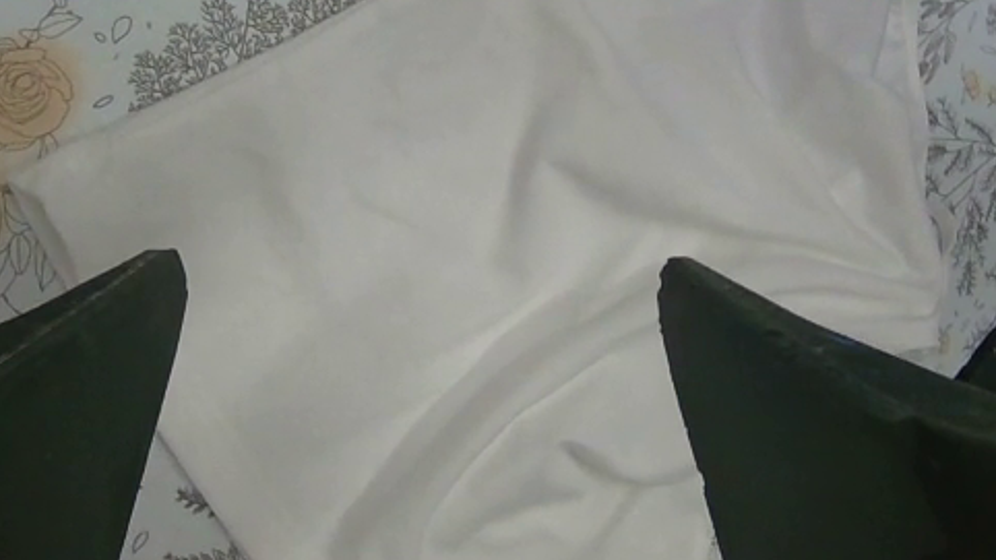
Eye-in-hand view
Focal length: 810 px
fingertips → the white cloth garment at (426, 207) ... 13 centimetres.
